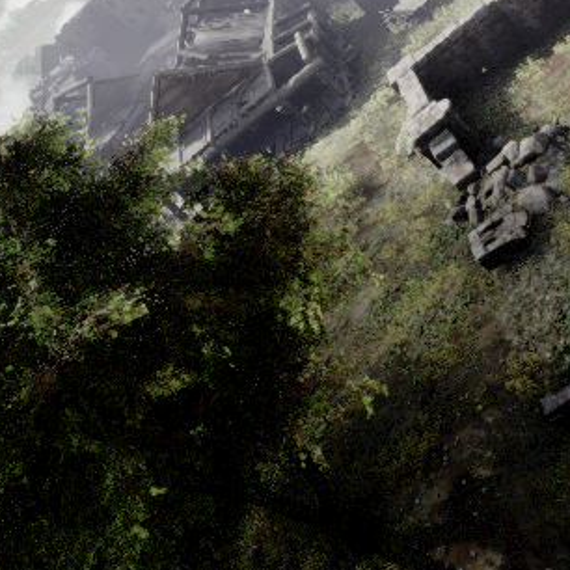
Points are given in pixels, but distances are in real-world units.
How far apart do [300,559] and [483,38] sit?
17496 mm

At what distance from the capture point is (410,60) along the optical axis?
2127cm

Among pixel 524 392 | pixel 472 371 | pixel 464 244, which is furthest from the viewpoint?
pixel 464 244

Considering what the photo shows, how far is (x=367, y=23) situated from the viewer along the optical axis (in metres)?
37.4

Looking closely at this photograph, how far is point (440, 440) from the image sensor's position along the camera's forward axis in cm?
1238

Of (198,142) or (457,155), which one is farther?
(198,142)

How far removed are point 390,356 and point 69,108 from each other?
61437 mm

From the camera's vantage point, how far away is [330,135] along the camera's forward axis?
87.9 feet

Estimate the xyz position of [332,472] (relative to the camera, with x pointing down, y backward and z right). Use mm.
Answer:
(4017, -14325, 1166)

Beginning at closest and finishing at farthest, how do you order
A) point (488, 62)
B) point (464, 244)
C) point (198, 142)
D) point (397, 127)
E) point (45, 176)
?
point (45, 176)
point (464, 244)
point (488, 62)
point (397, 127)
point (198, 142)

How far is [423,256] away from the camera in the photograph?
54.4 feet

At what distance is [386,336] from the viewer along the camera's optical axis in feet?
51.2

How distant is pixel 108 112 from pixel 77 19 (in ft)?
99.5

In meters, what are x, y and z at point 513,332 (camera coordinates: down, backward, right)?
(1.02, -12.53, 4.87)

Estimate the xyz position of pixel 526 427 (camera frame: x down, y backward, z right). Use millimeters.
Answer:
(2573, -11007, 4428)

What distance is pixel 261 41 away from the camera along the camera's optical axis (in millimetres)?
33038

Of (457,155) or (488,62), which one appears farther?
(488,62)

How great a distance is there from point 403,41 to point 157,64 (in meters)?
39.6

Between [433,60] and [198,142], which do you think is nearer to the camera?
[433,60]

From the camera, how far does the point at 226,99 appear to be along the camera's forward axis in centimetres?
3113

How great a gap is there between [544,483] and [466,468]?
1647 millimetres

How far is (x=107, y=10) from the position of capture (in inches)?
2654

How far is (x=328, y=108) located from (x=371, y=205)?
10.1m
